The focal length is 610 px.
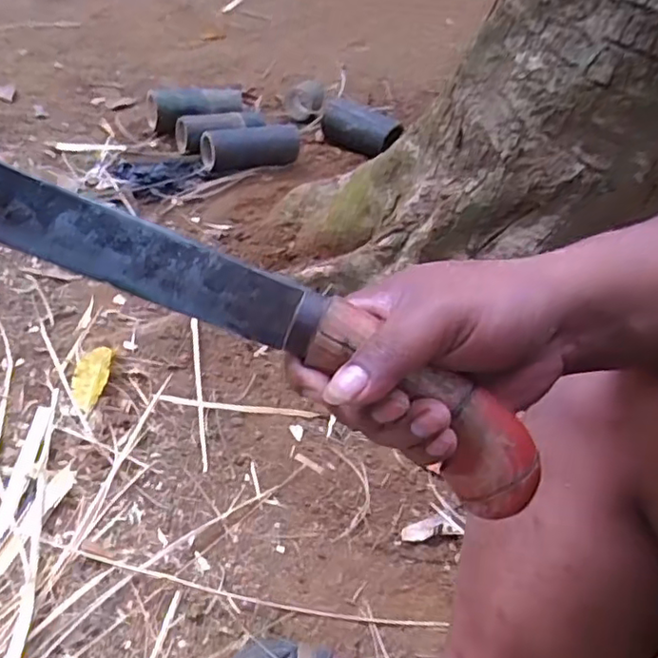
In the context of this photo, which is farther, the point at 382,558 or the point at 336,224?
the point at 336,224

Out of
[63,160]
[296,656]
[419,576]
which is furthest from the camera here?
[63,160]

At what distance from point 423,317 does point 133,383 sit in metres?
0.718

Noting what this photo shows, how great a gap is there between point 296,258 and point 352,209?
0.625 ft

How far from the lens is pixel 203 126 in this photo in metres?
1.574

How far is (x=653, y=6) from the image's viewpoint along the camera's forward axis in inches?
30.98

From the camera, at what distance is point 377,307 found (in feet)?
0.985

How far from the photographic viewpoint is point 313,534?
0.753 meters

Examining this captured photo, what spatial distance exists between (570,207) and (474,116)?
0.197 metres

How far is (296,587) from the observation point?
2.280 ft

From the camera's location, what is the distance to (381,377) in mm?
264

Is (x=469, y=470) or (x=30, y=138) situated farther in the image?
(x=30, y=138)

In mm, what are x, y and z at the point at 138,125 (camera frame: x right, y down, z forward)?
(-519, -538, 1606)

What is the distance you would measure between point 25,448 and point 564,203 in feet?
2.598

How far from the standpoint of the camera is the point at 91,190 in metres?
1.363

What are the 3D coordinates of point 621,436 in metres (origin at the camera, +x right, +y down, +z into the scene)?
(0.162, 0.065, 0.382)

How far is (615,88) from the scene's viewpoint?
2.717 ft

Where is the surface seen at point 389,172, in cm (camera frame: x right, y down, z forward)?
(9.5, -27.4, 115.7)

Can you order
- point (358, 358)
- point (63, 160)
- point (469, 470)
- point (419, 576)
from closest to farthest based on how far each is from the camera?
point (358, 358) < point (469, 470) < point (419, 576) < point (63, 160)

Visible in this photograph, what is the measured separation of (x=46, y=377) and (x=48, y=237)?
685 millimetres

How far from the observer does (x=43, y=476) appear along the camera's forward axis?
71.4 cm

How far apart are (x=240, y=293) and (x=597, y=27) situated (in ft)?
2.371
